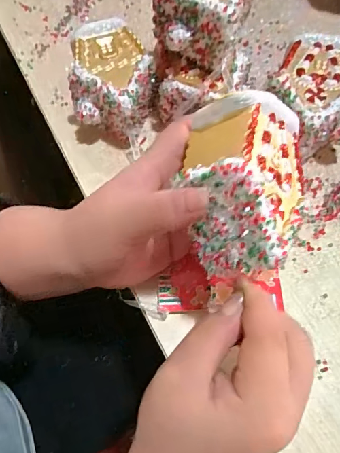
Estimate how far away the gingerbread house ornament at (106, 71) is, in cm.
31.0
